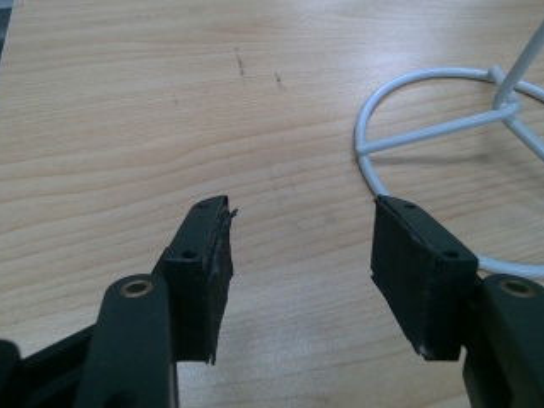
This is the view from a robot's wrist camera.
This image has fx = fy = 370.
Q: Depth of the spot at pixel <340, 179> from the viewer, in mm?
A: 186 millimetres
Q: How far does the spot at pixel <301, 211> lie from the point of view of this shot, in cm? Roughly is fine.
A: 17 centimetres
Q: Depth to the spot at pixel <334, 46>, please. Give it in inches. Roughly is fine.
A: 10 inches
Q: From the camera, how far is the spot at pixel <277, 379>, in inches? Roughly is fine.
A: 5 inches
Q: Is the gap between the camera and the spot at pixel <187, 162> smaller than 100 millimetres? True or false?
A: false
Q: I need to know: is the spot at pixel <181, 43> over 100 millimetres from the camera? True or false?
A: true
